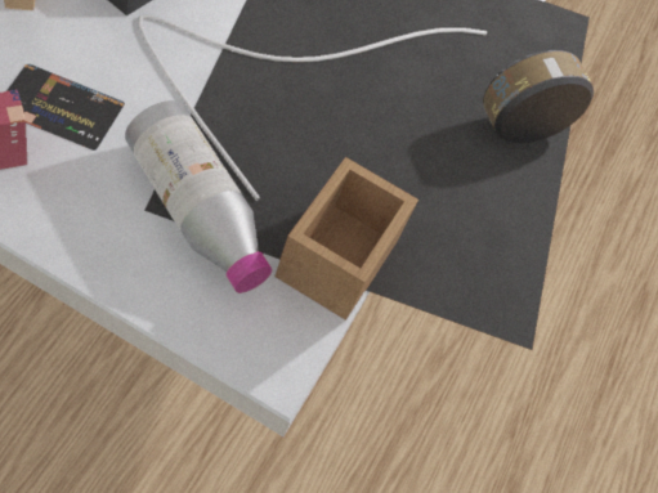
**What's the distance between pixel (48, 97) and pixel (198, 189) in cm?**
about 16.6 cm

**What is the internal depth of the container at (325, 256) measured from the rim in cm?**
about 5.0 cm

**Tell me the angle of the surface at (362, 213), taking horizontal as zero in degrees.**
about 89 degrees

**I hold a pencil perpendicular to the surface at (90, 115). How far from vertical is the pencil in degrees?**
about 0 degrees

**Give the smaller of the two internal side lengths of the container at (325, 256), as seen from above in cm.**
about 4.6 cm

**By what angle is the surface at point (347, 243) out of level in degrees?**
about 0 degrees

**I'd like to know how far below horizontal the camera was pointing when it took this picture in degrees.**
about 56 degrees

